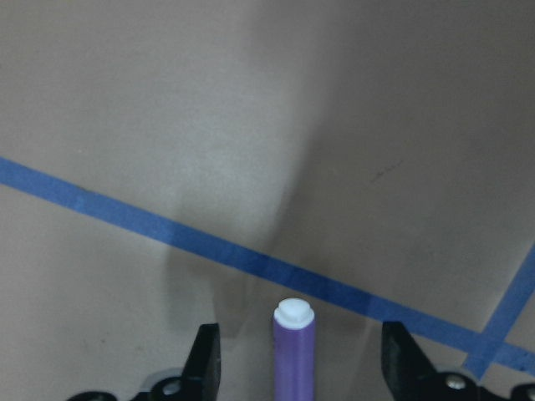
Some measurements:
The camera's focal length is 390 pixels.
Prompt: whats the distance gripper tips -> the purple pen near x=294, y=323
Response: 1.9 cm

